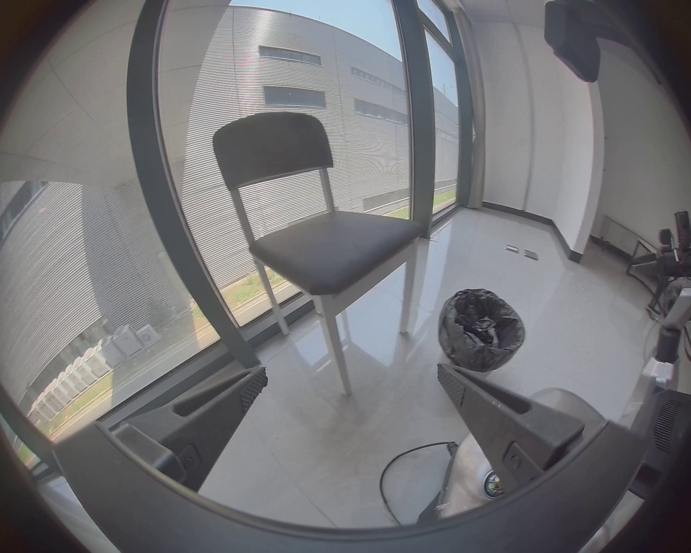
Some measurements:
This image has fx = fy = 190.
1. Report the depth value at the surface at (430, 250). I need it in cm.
127.9 centimeters
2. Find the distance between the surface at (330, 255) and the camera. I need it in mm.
358 millimeters
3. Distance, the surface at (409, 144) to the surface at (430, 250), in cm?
80.6 centimeters
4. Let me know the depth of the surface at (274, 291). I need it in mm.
798 millimeters
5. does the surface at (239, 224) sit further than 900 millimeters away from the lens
Nope
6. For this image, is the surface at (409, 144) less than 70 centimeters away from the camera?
Nope
